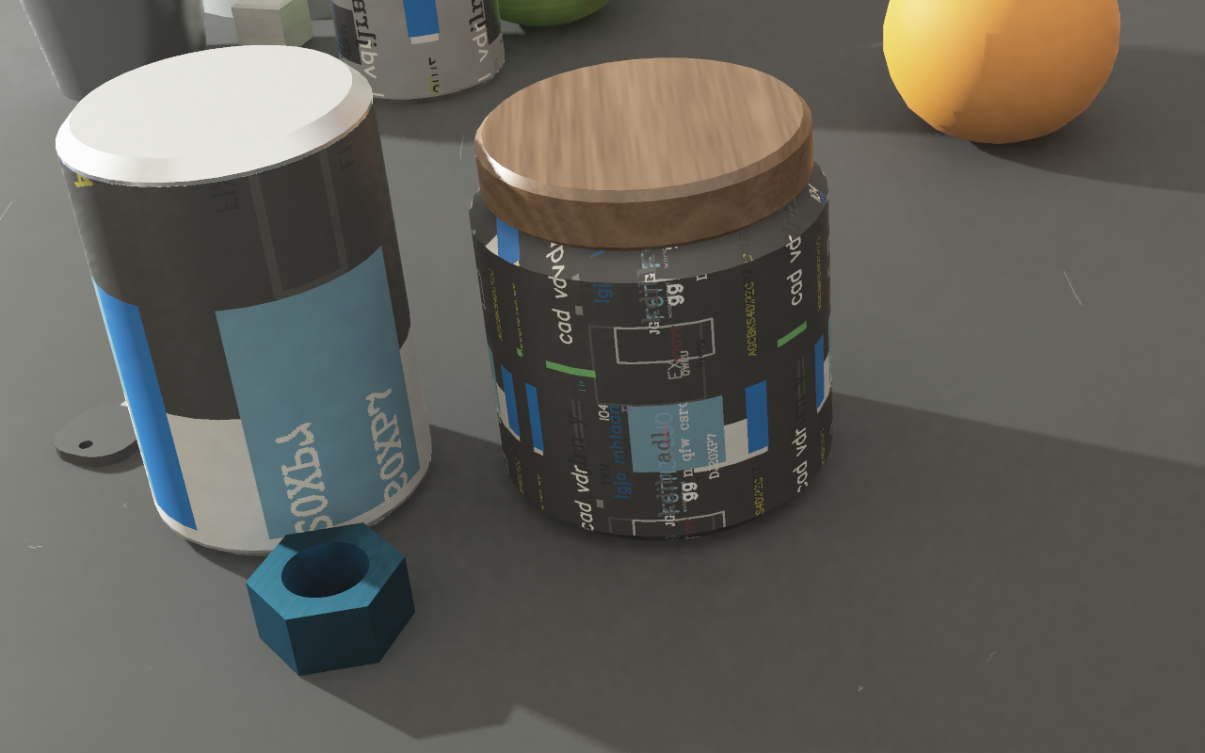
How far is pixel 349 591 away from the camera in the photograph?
386mm

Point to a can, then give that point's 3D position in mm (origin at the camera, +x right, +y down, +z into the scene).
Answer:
[251, 291], at (-79, -19, 385)

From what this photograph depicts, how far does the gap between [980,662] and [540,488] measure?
11.5cm

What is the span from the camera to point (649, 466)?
1.316 ft

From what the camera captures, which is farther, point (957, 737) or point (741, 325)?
point (741, 325)

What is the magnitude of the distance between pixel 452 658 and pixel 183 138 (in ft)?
0.433

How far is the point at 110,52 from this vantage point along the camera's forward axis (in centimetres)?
68.5

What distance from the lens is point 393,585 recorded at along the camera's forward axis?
39.2 centimetres

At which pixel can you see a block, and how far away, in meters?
(272, 23), 0.718 meters

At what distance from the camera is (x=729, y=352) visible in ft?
1.272

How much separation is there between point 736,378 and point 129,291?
0.141 meters

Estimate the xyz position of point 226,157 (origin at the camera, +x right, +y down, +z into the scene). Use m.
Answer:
(-0.082, -0.048, 0.371)

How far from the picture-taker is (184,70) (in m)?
0.415

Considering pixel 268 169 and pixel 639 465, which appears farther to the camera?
pixel 639 465

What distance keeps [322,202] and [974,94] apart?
0.854ft

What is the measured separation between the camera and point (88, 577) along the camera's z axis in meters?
0.428

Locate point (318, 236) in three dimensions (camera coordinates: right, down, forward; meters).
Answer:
(-0.064, -0.032, 0.387)

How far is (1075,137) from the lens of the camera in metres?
0.594

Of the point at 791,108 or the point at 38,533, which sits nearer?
the point at 791,108
